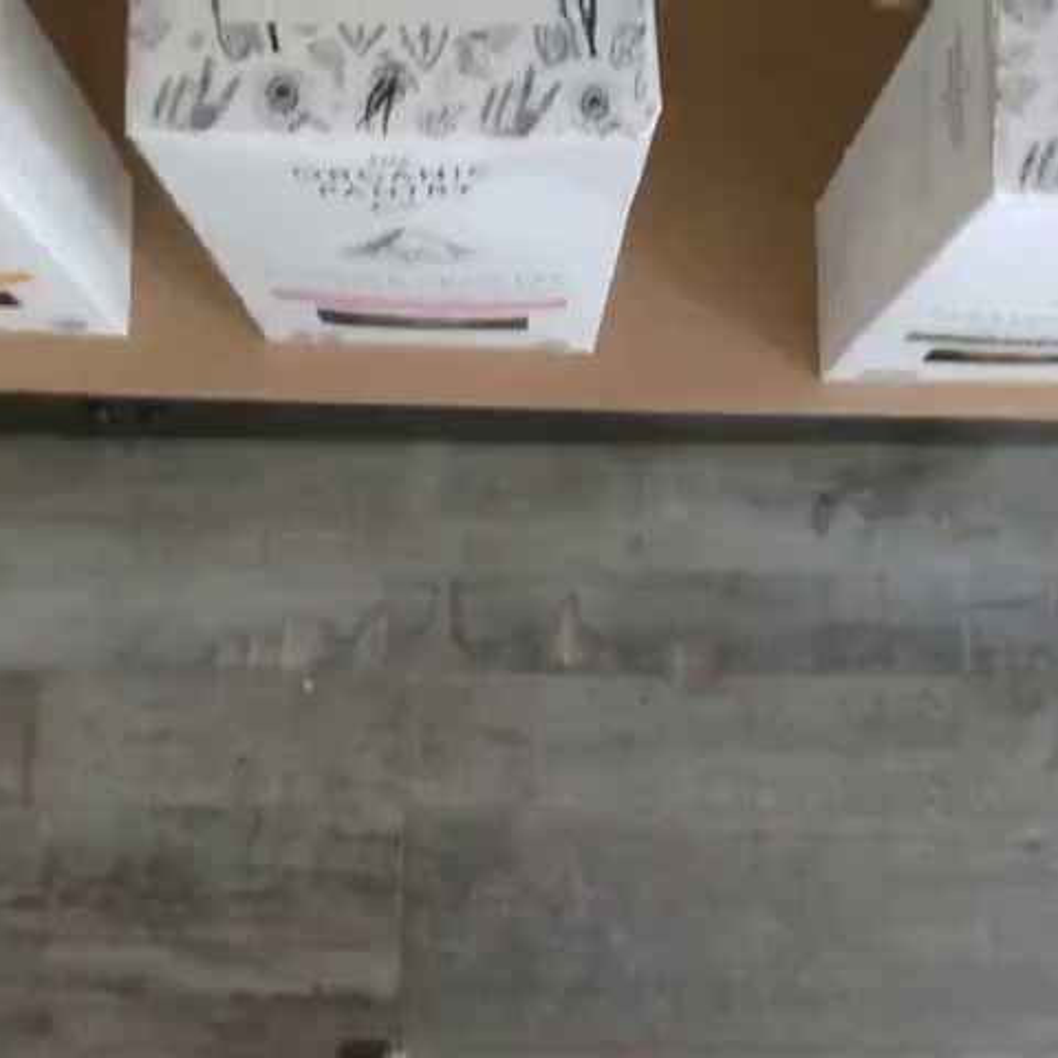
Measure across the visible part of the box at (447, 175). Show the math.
True size ≈ 11.8 cm
Edge pixels: (159, 175), (640, 175)
Size in the image = 640 − 159 = 481 px
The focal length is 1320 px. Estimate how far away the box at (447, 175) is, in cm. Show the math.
Depth = focal length × true size ÷ size in the image = 1320 × 11.8 ÷ 481 = 32.4 cm
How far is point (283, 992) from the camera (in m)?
0.52
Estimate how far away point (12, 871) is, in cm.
52.6
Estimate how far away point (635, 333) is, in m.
0.48
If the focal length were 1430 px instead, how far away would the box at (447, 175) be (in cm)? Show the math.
Depth = focal length × true size ÷ size in the image = 1430 × 11.8 ÷ 481 = 35.1 cm
